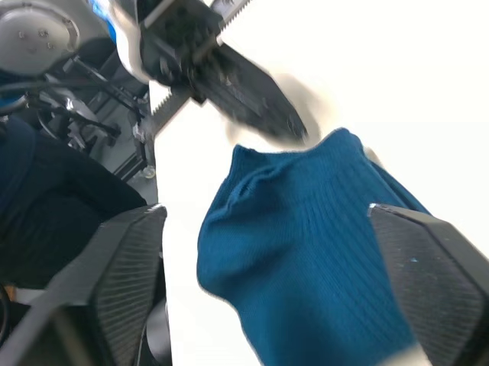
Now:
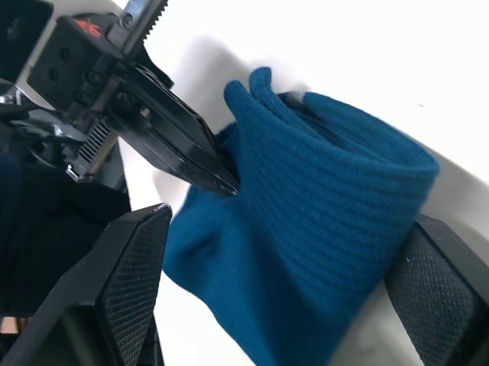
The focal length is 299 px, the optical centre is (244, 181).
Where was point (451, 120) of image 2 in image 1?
[474, 203]
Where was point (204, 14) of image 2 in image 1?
[264, 48]
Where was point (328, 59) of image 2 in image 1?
[377, 124]
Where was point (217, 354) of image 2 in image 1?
[232, 355]
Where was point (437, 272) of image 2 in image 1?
on the gripper
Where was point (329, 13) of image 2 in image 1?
[384, 86]
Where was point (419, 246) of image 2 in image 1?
on the gripper
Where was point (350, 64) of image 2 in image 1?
[397, 134]
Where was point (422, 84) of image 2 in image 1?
[456, 168]
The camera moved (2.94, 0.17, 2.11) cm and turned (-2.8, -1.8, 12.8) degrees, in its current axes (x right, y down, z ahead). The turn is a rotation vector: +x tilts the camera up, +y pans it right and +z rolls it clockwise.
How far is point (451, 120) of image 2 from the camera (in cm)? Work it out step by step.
In image 1: (474, 203)
Lens distortion: small
Corrected for the turn = (474, 203) rotated by (2.8, 1.8, -12.8) degrees = (487, 135)
Parallax in x = 487 - 451 = 36 px
Pixels from centre = 487 - 244 = 243 px
Depth = (focal length × move right - pixels from centre × move ahead) / parallax = (299 × 2.94 - 243 × 2.11) / 36 = (879.06 - 512.73) / 36 = 366.33 / 36 = 10.2 cm
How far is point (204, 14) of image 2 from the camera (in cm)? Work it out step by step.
In image 1: (264, 48)
Lens distortion: small
Corrected for the turn = (264, 48) rotated by (2.8, 1.8, -12.8) degrees = (242, 28)
Parallax in x = 242 - 204 = 38 px
Pixels from centre = 242 - 244 = -2 px
Depth = (focal length × move right - pixels from centre × move ahead) / parallax = (299 × 2.94 - (-2) × 2.11) / 38 = (879.06 - (-4.22)) / 38 = 883.28 / 38 = 23.2 cm
